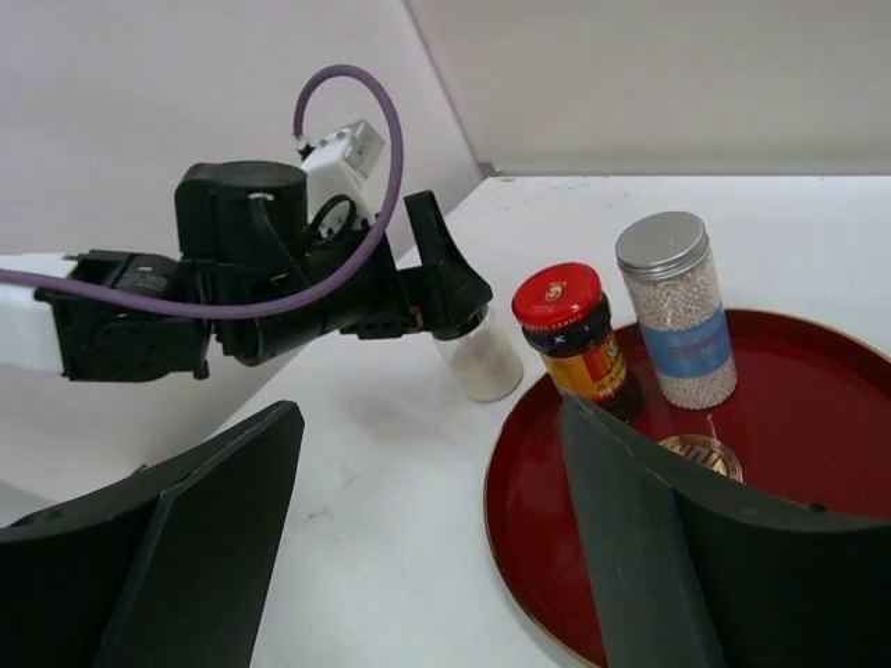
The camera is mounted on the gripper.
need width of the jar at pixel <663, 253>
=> 5.6 centimetres
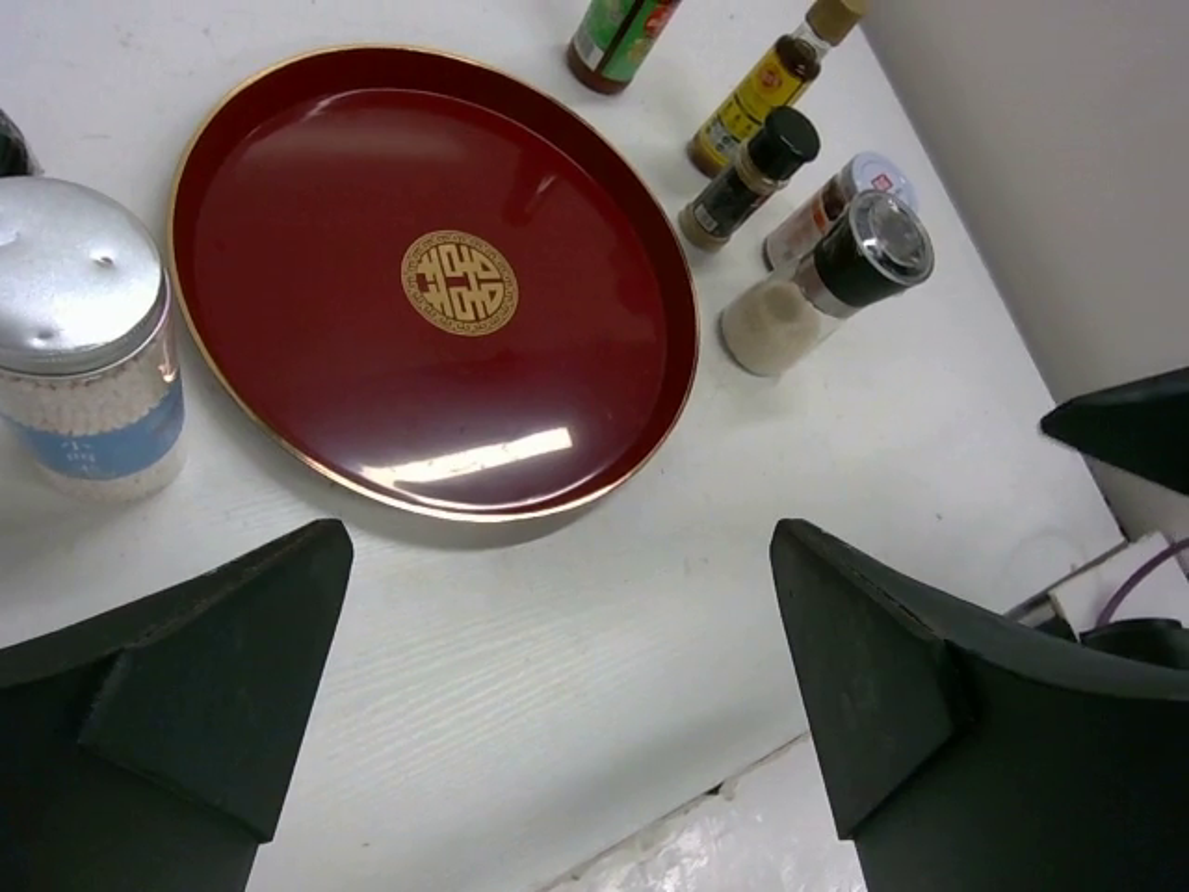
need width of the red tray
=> 29.7 centimetres
